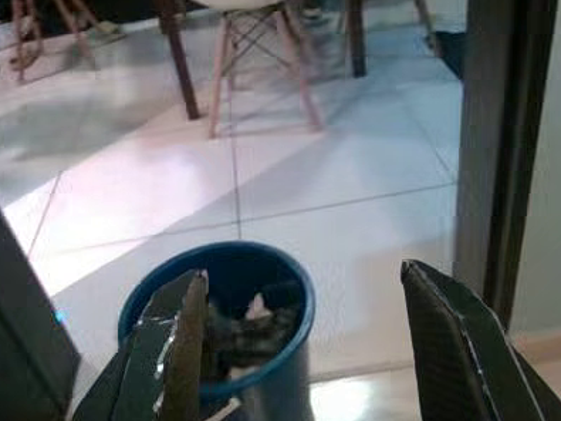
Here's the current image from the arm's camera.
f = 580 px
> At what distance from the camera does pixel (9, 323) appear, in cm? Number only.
87.9
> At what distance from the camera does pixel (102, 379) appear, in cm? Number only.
8.3
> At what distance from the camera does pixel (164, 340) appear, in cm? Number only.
8.4
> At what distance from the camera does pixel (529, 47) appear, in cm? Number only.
66.5
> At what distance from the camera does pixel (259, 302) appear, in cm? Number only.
97.8
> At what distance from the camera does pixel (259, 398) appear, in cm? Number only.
77.7
